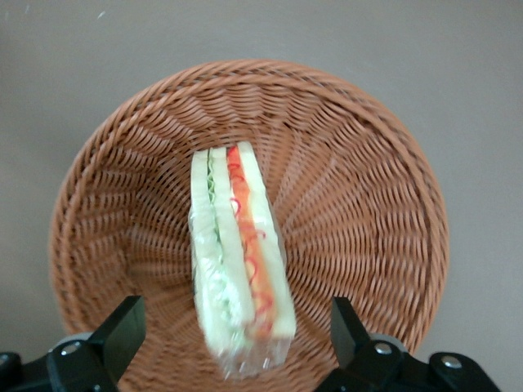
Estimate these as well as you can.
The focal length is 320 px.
Need to align with the sandwich seen at (x=239, y=261): what's my horizontal and vertical correction? Give it in millimetres. Roughly is fine. -> left 2 mm, then up 14 mm
What forward advance puts the fingertips level with the sandwich seen at (x=239, y=261)? Give it in millimetres. Roughly is fine. -> approximately 21 mm
